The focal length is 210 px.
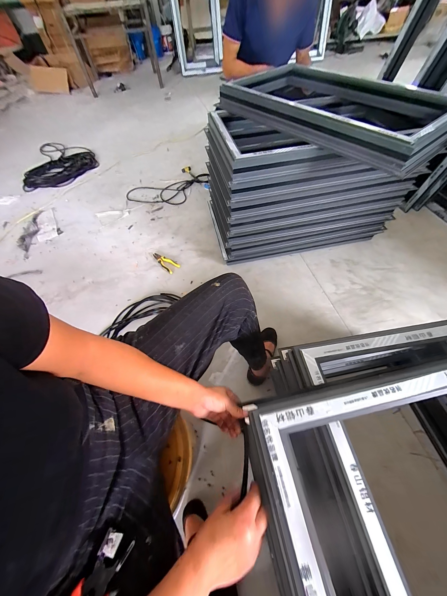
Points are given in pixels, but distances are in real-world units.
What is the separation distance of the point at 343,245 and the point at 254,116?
2.654 feet

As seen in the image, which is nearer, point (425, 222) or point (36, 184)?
point (425, 222)

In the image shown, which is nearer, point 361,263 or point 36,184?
point 361,263

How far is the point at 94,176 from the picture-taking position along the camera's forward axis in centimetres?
166.7

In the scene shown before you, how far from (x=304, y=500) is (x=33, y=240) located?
5.834 feet

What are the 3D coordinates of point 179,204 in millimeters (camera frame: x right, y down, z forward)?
(-321, -675, 1545)

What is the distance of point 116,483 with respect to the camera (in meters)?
0.33

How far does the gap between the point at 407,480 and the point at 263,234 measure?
1045 mm

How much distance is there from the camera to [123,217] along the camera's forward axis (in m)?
1.44

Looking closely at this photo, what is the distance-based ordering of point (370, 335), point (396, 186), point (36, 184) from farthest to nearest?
point (36, 184) > point (396, 186) > point (370, 335)

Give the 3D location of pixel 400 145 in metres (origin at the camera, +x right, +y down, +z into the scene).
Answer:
(0.510, -0.438, 0.615)

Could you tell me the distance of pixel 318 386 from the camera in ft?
1.56

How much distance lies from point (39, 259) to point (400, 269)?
2.01 meters

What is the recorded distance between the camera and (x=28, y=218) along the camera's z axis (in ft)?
4.74

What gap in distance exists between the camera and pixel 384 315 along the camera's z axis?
1.00 metres

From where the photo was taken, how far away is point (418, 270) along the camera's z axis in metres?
1.10

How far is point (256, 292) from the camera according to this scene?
1099 mm

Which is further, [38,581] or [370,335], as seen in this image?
[370,335]

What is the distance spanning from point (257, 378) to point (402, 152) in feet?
2.83

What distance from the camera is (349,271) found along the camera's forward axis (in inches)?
45.69

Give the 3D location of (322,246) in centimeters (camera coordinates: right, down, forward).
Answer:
(56.8, -29.7, 122.5)

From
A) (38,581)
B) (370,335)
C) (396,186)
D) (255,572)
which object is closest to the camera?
(38,581)

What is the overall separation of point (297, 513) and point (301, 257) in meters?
1.11
